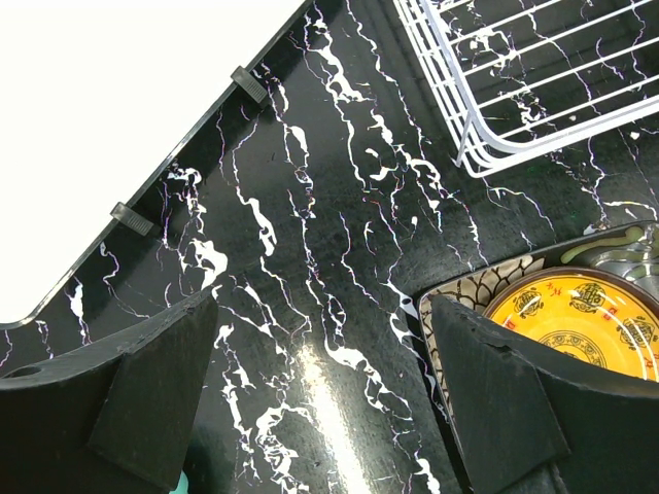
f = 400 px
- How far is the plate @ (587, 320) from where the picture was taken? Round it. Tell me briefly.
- Looks like 29 centimeters.
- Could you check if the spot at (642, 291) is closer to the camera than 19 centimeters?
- nope
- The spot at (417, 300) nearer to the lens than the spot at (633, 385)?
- nope
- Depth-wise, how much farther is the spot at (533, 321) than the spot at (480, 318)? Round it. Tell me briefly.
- The spot at (533, 321) is farther by 18 centimeters.
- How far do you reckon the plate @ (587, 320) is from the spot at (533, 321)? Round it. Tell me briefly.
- I get 4 centimeters.
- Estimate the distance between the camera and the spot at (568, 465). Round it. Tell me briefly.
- I'd estimate 7 centimeters.
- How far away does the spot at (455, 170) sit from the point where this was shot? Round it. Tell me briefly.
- Close to 33 centimeters.
